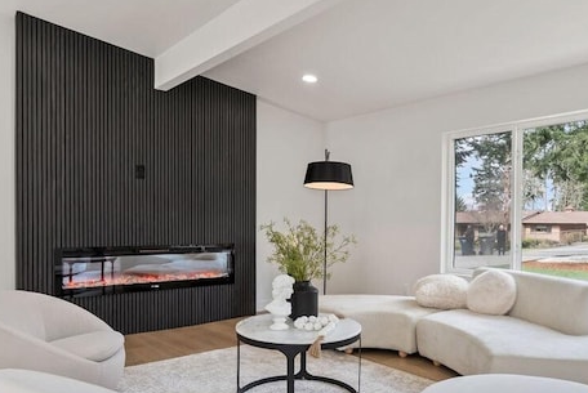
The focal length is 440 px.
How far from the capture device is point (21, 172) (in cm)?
397

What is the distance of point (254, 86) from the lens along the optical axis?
5.35 metres

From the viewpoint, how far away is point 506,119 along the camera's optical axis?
450cm

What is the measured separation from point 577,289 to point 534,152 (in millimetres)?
1774

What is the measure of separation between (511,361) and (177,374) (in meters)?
2.34

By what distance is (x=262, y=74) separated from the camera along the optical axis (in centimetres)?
490

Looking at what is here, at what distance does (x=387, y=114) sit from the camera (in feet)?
18.7

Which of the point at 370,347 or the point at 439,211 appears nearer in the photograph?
the point at 370,347

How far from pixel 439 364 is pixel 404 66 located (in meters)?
2.76

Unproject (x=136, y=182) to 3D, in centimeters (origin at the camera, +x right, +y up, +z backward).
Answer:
(-161, 14, -460)

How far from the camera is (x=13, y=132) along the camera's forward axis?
13.5 feet

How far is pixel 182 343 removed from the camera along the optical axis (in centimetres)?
412

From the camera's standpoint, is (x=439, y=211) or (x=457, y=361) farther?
(x=439, y=211)

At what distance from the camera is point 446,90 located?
4.89 m

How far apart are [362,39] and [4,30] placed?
10.5 ft

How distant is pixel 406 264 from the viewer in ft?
17.4

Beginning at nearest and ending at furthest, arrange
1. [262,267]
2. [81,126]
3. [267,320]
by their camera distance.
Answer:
[267,320], [81,126], [262,267]

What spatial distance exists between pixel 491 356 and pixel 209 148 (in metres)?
3.66

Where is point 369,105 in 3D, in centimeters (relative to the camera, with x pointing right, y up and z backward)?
(96, 115, -557)

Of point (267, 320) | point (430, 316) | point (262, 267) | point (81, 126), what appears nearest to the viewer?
point (267, 320)

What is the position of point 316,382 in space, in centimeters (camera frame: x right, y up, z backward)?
(16, -134, -310)

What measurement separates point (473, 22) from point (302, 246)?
2144 mm
